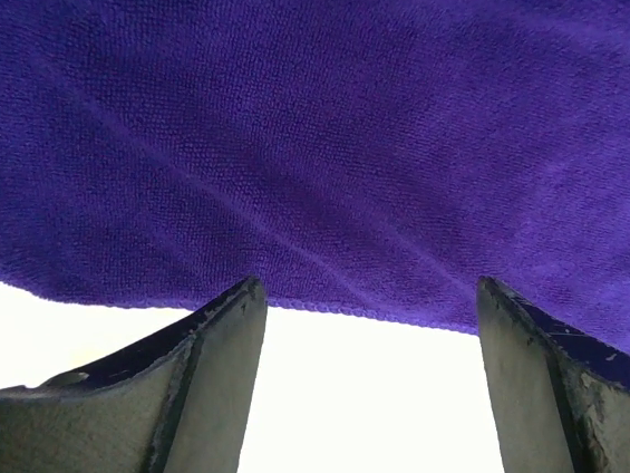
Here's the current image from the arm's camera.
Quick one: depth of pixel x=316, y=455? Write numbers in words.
twenty-three centimetres
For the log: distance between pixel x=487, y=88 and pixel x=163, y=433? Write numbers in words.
twelve centimetres
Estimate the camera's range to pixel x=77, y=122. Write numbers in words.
thirteen centimetres
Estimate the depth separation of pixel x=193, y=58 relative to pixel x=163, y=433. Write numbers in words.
four centimetres
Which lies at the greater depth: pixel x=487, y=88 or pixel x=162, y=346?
pixel x=487, y=88
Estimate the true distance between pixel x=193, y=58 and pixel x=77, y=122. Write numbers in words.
four centimetres
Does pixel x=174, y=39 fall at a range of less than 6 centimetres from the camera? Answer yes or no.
no
